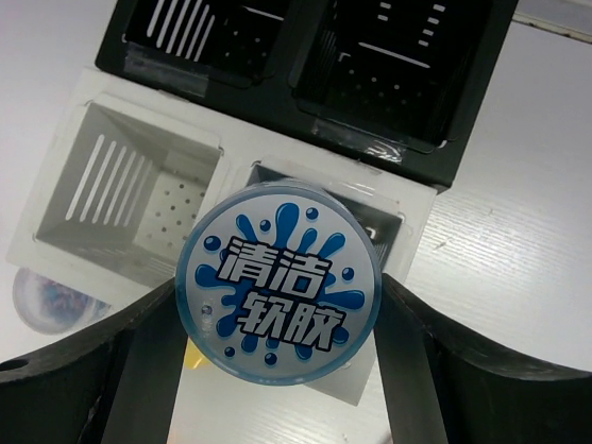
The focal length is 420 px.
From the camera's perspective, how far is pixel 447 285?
1.040 feet

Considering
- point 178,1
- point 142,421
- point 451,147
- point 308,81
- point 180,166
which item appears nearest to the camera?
point 142,421

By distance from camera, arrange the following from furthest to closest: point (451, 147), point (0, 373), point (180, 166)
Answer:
point (180, 166)
point (451, 147)
point (0, 373)

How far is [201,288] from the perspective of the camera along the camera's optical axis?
0.126 meters

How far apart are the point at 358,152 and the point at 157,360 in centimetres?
13.2

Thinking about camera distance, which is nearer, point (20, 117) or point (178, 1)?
point (178, 1)

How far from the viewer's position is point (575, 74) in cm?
32.4

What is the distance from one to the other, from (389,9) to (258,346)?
0.678 feet

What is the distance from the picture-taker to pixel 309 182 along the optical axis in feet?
0.655

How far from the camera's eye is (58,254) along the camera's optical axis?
0.204 metres

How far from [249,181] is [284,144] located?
2.4 cm

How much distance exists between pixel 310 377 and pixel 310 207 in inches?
2.06

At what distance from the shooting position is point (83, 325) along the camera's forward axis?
0.929 ft

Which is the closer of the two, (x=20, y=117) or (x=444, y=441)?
(x=444, y=441)

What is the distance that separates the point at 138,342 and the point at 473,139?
0.991ft

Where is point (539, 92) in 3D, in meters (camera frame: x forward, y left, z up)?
(0.324, -0.189, 0.100)

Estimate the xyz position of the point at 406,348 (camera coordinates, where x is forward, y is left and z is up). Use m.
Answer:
(0.099, -0.026, -0.030)

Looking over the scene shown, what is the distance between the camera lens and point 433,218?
0.322 metres

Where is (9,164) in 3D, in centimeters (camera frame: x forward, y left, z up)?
(34.6, 23.9, 4.8)

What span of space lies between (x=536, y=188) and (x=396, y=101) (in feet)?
0.416

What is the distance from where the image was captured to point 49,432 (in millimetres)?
61

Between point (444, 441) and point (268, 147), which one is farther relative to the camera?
point (268, 147)

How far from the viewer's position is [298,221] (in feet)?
0.411
